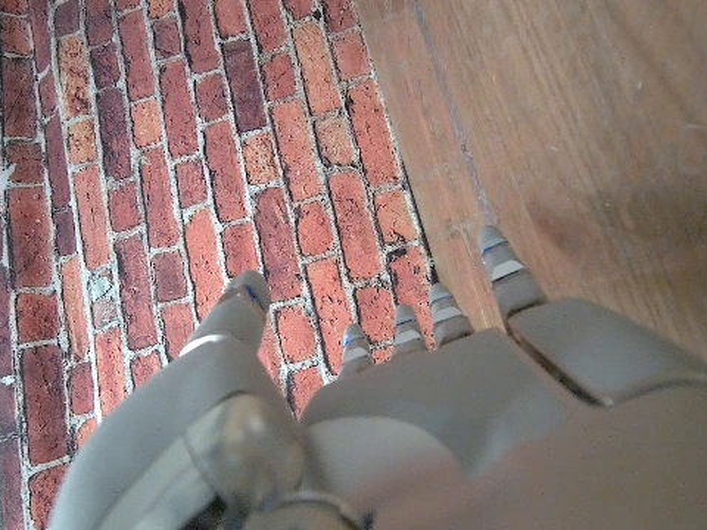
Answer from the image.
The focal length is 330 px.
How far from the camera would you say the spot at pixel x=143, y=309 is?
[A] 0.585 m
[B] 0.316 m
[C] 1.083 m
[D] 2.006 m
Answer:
A
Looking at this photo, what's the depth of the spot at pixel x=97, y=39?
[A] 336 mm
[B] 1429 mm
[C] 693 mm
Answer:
C
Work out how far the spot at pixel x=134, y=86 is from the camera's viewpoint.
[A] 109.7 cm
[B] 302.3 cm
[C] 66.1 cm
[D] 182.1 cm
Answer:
C
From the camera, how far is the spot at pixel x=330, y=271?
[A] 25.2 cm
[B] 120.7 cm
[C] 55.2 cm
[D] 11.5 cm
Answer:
C
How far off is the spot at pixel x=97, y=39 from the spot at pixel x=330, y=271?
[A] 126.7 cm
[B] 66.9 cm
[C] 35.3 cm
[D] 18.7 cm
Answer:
B
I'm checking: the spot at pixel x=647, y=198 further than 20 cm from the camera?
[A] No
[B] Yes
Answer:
A
